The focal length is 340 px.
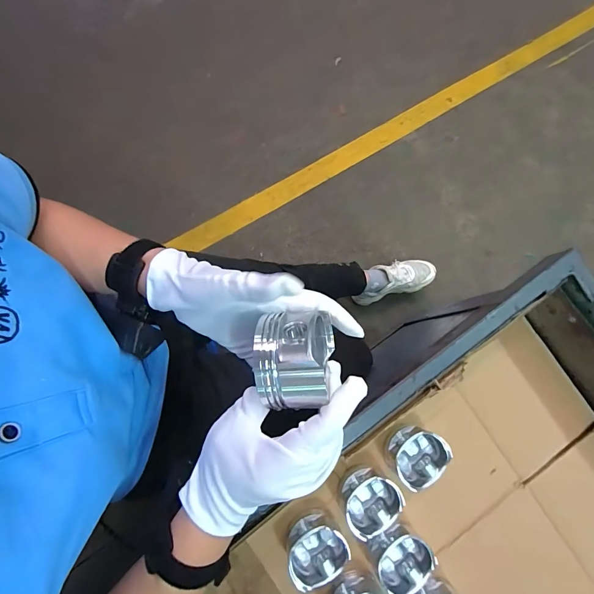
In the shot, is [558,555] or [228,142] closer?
[558,555]

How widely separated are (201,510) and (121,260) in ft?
0.715

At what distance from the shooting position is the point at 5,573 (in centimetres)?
19.8

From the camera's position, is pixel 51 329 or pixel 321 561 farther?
pixel 321 561

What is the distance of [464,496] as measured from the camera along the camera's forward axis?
48.4 cm

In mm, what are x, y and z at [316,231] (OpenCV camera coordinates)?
(65, -217, 1126)

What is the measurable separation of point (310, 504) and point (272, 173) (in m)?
1.076

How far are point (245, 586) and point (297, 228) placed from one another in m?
0.898

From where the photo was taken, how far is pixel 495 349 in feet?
1.715

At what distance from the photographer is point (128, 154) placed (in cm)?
116.5

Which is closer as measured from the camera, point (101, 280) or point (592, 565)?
point (101, 280)

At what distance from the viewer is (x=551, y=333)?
1.655ft

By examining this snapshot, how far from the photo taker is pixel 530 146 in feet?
3.937

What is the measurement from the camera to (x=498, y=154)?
119.1 centimetres

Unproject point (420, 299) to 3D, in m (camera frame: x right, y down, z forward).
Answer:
(0.381, 0.008, 1.056)

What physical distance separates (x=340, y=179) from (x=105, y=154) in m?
0.798

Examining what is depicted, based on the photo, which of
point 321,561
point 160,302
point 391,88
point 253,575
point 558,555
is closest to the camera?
point 160,302

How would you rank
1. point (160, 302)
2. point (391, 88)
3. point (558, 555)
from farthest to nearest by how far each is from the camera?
point (391, 88), point (558, 555), point (160, 302)

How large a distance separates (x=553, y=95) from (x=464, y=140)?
41.7 cm

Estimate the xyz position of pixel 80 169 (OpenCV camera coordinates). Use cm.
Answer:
(-71.5, -42.2, 113.1)

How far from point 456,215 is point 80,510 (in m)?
1.231

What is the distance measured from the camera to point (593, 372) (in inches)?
19.20

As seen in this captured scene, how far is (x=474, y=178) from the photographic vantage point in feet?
3.915
